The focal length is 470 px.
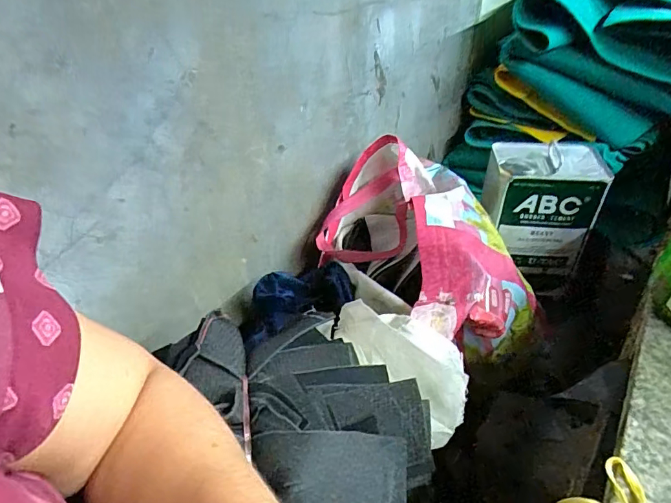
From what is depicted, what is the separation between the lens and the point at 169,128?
1.606 feet

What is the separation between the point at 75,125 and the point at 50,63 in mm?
54

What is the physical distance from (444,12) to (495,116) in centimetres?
25.1

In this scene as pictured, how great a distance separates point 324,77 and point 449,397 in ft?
1.450

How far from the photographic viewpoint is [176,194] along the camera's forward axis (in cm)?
52.1

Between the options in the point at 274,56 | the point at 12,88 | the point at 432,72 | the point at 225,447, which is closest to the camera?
the point at 225,447

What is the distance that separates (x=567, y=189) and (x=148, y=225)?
54.9cm

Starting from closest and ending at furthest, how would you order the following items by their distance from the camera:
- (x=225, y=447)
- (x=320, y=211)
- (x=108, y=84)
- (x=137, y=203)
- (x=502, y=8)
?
(x=225, y=447) < (x=108, y=84) < (x=137, y=203) < (x=320, y=211) < (x=502, y=8)

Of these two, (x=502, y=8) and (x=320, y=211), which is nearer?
(x=320, y=211)

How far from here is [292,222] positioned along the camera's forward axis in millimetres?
692

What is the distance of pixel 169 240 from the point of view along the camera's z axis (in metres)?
0.539

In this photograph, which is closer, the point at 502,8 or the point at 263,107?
the point at 263,107

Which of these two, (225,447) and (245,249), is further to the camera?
(245,249)

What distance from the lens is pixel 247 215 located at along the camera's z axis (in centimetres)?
64.0

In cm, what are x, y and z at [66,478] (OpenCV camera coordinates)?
(-13.6, 11.5, 23.7)

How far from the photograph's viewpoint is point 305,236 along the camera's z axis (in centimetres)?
72.9

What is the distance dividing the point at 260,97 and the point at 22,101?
0.260m

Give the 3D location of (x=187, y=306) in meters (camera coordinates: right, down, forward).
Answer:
(-0.189, 0.070, 0.594)

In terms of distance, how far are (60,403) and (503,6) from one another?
1.038 m

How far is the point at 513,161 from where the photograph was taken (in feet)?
2.212

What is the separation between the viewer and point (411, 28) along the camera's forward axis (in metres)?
0.745

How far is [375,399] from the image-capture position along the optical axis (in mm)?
403

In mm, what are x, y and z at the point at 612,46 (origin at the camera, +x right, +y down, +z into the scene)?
(459, -339, 772)
